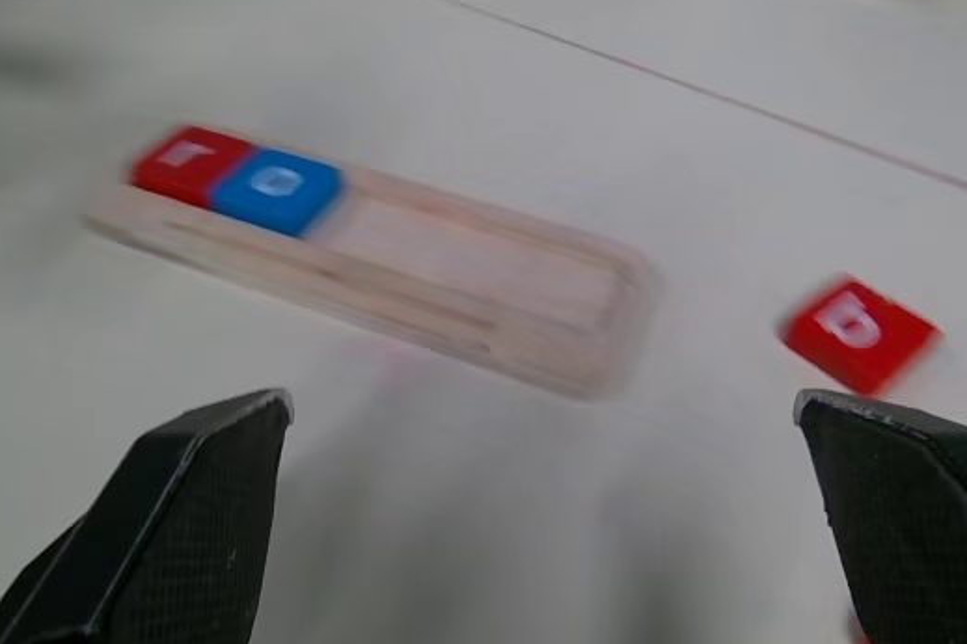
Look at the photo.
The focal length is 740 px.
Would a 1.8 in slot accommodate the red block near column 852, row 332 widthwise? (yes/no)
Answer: yes
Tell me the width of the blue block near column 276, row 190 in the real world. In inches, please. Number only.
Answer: 1.4
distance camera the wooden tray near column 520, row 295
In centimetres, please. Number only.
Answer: 21.8
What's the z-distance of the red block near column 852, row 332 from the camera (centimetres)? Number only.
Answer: 20.7
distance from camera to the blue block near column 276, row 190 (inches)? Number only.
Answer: 9.2
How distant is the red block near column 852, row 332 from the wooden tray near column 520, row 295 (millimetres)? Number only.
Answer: 95
